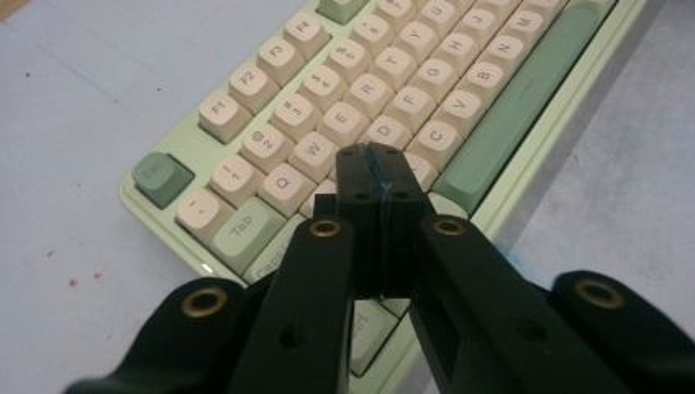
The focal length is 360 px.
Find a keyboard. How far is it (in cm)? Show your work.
Location: (343, 107)
Edges: (130, 171), (591, 81)
Size in pixels = √((591 - 130)² + (171 - 81)²) = 470 px
Physical size ≈ 20.1 cm
Depth = focal length × physical size / size in pixels = 360 × 20.1 / 470 = 15.4 cm
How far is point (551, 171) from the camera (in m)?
0.161
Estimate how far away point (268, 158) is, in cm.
14.5
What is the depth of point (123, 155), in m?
0.200
